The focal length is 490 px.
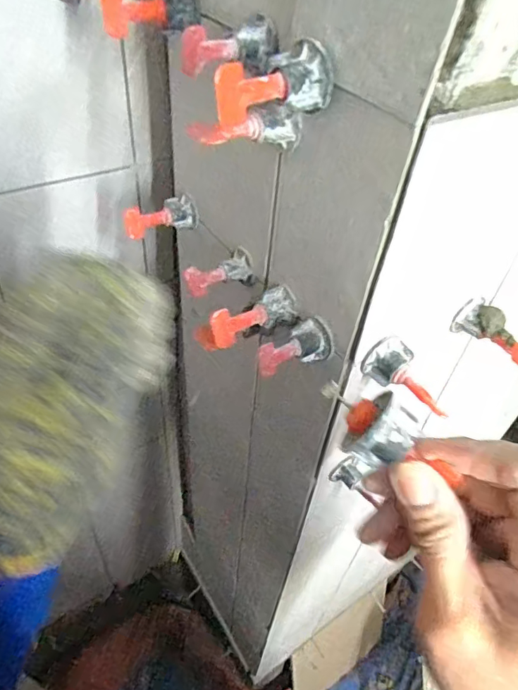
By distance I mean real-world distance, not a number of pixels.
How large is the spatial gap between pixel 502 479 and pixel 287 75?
7.84 inches

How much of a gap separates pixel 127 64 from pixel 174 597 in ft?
3.912

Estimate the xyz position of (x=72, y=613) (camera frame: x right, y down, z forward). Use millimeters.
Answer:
(-384, 553, 998)

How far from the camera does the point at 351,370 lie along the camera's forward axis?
1.028 feet

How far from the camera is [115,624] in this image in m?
1.137

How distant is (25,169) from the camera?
1.379 ft

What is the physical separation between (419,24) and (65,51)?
0.306 meters

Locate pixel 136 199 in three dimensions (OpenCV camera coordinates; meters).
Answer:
(-0.123, -0.147, 0.495)

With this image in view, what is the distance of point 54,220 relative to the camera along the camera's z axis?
460 mm

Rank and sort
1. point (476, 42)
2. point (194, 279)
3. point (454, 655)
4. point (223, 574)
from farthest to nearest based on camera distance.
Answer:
point (223, 574), point (194, 279), point (476, 42), point (454, 655)

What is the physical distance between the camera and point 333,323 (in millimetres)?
311

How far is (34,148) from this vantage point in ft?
1.363

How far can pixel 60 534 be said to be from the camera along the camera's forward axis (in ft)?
0.755

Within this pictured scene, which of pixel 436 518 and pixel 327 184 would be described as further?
pixel 327 184

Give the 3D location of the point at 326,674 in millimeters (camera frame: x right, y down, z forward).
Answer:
(176, 858, 1250)

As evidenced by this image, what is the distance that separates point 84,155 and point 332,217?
27.6 cm

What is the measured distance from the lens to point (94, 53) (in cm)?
39.7

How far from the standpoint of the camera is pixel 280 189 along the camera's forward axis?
0.307 m

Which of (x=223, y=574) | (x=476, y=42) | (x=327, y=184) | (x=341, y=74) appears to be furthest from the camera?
(x=223, y=574)

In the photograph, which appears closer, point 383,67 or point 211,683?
point 383,67

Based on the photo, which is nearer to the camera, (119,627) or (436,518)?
(436,518)

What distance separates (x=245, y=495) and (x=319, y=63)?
108.7 centimetres

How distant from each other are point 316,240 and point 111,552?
0.879 metres
